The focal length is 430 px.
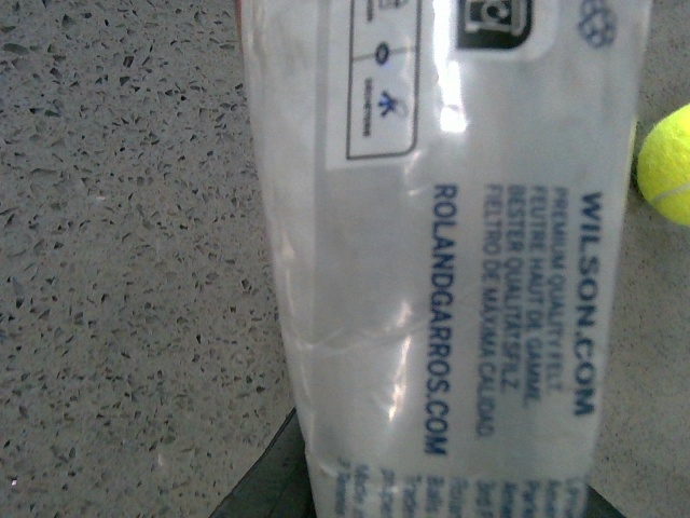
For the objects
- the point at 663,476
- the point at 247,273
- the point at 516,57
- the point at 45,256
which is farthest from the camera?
the point at 663,476

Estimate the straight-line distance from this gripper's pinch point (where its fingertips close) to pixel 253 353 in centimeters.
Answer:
5.8

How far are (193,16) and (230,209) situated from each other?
0.059 m

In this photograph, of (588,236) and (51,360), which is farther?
(51,360)

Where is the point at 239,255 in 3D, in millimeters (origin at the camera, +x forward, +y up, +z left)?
(140, 3, 34)

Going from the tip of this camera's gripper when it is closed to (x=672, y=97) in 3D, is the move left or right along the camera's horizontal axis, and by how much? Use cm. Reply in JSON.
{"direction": "right", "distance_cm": 20.2}

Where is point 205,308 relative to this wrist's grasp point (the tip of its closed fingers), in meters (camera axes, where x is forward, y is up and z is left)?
(0.034, 0.009, 0.052)

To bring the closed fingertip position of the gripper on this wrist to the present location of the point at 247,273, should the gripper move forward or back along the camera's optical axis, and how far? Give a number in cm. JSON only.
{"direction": "forward", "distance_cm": 4.1}

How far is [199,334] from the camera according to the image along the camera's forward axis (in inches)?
5.28

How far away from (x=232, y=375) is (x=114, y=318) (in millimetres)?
40

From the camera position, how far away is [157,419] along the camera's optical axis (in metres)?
0.128

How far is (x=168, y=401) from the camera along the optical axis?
0.130 metres

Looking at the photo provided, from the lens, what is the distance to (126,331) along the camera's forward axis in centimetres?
12.3

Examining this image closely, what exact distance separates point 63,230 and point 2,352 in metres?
0.034

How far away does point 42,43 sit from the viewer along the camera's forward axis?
0.363 ft

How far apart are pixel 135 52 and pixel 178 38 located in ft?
0.044

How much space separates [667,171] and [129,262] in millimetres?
258

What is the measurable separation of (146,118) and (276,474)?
0.350ft

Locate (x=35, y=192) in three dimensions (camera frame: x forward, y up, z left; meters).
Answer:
(0.111, 0.019, 0.081)

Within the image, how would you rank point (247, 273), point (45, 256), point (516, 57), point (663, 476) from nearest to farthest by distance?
point (516, 57)
point (45, 256)
point (247, 273)
point (663, 476)

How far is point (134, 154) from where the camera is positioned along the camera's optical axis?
0.123 m

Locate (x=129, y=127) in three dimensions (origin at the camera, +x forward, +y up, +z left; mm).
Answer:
(122, 39, 62)

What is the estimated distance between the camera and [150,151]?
4.91 inches

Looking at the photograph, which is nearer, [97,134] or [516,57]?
[516,57]

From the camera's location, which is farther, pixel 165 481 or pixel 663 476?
pixel 663 476

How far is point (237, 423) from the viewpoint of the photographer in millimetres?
141

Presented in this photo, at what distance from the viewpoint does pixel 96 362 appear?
0.391 ft
